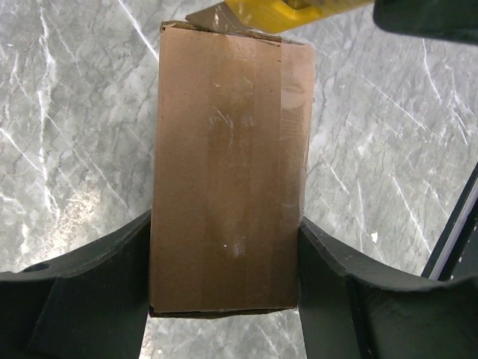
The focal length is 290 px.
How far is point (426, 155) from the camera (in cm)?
28.2
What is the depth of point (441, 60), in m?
0.283
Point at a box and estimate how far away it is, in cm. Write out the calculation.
Position in the image: (234, 108)
Endpoints: (154, 168), (304, 175)
Span in the image = √((304 - 154)² + (175 - 168)²) = 150 px
Real span ≈ 5.9 cm
Distance = focal length × real span / span in the image = 290 × 5.9 / 150 = 11.4 cm
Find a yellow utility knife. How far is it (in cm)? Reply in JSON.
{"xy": [272, 16], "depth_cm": 7.7}
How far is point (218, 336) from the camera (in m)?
0.224
